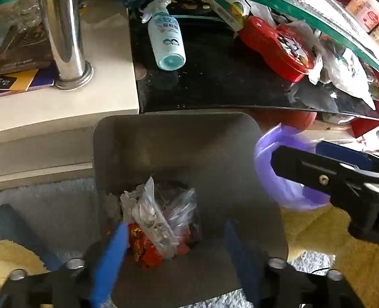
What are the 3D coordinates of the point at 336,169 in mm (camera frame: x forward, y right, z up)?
(84, 73, -6)

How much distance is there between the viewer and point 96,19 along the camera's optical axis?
0.27 metres

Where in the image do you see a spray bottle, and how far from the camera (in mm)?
(164,34), 244 mm

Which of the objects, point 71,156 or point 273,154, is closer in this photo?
point 273,154

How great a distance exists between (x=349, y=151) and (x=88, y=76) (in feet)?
0.93

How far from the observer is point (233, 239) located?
9.9 centimetres

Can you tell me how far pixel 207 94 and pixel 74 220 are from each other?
1.082 ft

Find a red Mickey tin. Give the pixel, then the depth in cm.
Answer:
[278, 47], 31.0 cm

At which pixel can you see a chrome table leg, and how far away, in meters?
(69, 37), 0.156 meters

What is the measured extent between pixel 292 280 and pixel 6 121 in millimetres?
285

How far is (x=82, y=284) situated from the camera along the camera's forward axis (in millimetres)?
60

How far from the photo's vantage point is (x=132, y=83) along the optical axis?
0.23 metres

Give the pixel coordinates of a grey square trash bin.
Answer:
(177, 142)

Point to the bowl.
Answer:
[289, 189]

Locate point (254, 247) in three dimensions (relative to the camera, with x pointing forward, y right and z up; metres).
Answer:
(0.087, 0.031, -0.043)

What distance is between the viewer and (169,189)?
0.39 meters

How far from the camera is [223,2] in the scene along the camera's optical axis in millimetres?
304

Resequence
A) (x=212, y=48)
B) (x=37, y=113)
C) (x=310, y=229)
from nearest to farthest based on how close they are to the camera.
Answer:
(x=37, y=113) → (x=310, y=229) → (x=212, y=48)

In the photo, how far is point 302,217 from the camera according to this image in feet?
0.98

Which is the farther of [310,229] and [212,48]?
[212,48]

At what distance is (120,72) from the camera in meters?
0.24

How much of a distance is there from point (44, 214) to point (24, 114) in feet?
0.80
